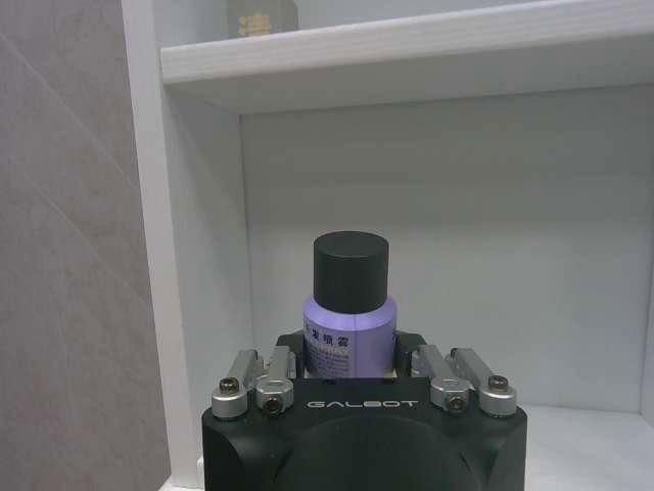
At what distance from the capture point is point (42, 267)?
14.62 inches

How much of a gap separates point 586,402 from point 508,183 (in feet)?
0.467

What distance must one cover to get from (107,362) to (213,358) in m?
0.211

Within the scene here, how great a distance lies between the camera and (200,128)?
8.38 inches

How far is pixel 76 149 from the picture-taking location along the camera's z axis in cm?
31.0

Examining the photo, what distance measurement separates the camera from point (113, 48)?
28.3cm

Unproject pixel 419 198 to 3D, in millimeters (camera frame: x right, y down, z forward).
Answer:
(56, -31, 240)

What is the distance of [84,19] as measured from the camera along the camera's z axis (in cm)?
28.5

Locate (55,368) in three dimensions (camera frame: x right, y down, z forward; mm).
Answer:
(-274, 119, 402)

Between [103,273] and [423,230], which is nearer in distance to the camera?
[423,230]

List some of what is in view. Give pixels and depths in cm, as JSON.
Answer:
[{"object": "black cap", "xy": [351, 307], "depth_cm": 17.1}]

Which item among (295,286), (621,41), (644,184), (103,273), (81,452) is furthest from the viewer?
(81,452)

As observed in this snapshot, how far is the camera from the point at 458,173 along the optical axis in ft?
0.762

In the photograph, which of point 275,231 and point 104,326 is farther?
point 104,326

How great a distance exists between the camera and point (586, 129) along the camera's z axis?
0.700 feet

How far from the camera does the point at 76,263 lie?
1.158ft

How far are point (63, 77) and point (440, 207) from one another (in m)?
0.290

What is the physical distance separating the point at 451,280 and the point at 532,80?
11.7 cm
